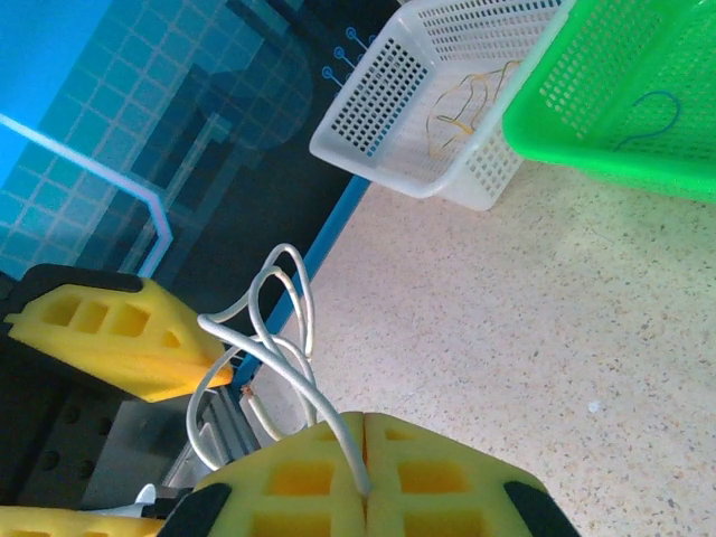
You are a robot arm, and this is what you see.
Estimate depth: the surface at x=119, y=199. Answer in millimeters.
Roughly 604 millimeters.

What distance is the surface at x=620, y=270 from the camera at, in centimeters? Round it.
36 centimeters, roughly.

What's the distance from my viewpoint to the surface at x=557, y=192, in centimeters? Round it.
Looks like 43 centimeters.

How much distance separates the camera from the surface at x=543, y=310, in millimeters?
Its depth is about 390 millimeters.

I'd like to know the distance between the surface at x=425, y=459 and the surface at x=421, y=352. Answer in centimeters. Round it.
Looks like 41 centimeters.

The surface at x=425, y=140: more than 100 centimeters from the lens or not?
nope

